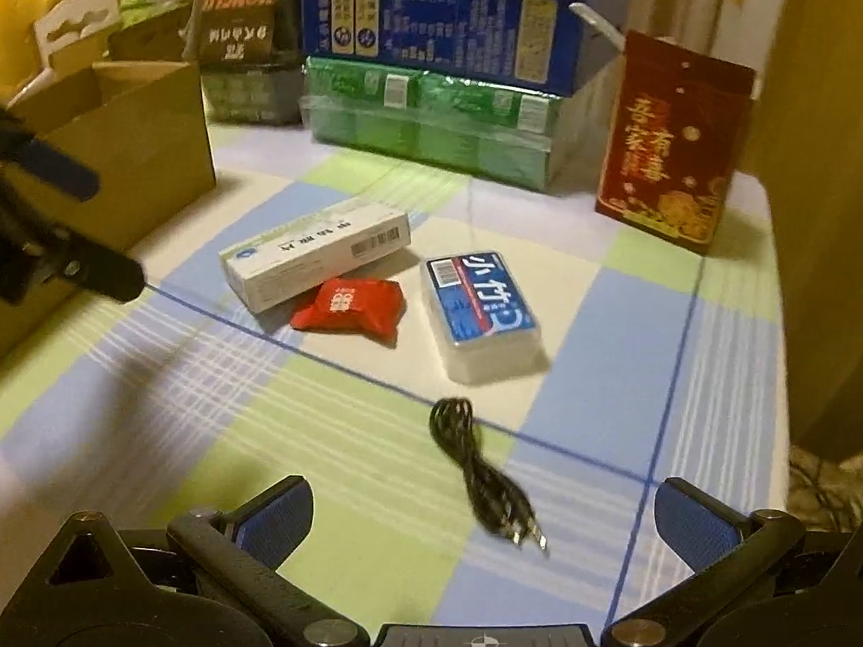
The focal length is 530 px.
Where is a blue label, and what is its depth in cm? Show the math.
Position in the image: (485, 313)
Opposite edges: (439, 302), (516, 288)
Span in the image = √((516 - 439)² + (302 - 288)²) = 78 px
True span ≈ 4.7 cm
Depth = focal length · true span / span in the image = 530 · 4.7 / 78 = 31.9 cm
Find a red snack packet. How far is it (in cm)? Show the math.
Position in the image: (350, 306)
Opposite edges: (311, 300), (402, 315)
Span in the image = √((402 - 311)² + (315 - 300)²) = 92 px
True span ≈ 5.9 cm
Depth = focal length · true span / span in the image = 530 · 5.9 / 92 = 34.0 cm
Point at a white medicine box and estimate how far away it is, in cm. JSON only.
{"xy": [318, 253], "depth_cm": 32.2}
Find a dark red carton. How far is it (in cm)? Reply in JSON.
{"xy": [674, 143], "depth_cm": 35.6}
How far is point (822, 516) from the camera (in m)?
0.594
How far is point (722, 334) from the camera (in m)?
0.351
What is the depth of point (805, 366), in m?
0.696
